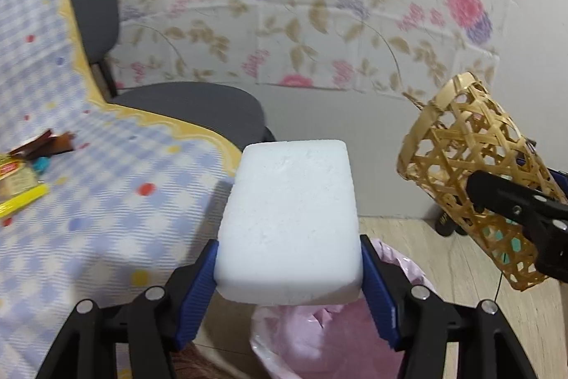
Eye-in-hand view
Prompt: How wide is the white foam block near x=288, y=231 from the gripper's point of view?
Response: ~6.6 cm.

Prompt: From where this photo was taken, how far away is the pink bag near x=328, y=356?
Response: ~35.1 cm.

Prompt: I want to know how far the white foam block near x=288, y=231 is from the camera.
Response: ~11.4 cm.

